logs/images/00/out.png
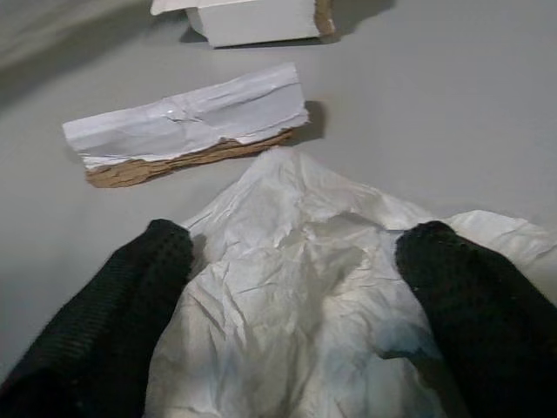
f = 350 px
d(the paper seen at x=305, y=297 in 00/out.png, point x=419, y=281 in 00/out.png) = 1 inch.
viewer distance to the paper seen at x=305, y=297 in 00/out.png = 3 inches.
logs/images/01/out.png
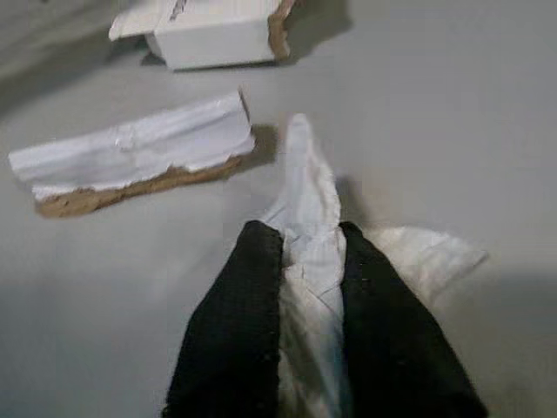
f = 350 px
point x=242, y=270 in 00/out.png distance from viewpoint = 3 inches.
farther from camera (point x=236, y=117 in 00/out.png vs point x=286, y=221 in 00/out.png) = Point x=236, y=117 in 00/out.png.
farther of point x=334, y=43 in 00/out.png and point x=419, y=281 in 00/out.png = Point x=334, y=43 in 00/out.png.
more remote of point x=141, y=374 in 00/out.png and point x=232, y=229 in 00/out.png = Point x=232, y=229 in 00/out.png.
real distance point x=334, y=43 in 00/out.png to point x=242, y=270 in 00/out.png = 6 inches.
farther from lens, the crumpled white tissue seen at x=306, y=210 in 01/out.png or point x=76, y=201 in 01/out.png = Point x=76, y=201 in 01/out.png.
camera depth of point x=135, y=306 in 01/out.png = 4 inches.
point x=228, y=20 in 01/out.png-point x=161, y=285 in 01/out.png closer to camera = Point x=161, y=285 in 01/out.png.
